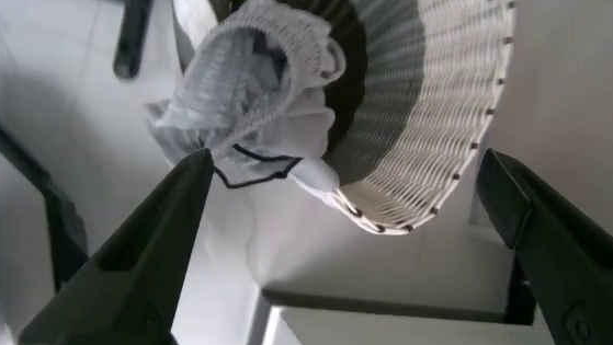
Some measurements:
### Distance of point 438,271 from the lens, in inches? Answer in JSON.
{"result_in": 37.6}

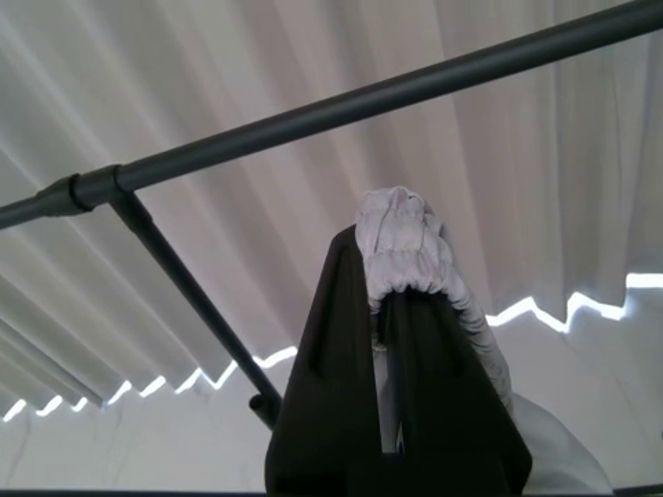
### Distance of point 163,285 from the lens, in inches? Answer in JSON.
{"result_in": 54.9}

